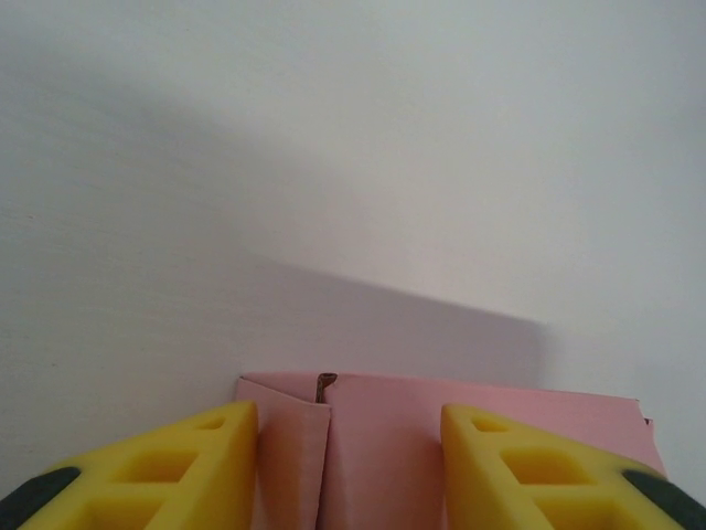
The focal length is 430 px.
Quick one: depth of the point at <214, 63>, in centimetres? Close to 12.0 centimetres.
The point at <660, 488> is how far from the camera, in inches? Looks like 2.4 inches.
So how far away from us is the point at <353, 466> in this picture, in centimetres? It's roughly 7.9 centimetres from the lens.
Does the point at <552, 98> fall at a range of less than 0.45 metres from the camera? Yes.
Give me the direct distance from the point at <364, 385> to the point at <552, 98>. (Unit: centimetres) I'd say 22.0 centimetres.
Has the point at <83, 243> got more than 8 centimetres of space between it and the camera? Yes.
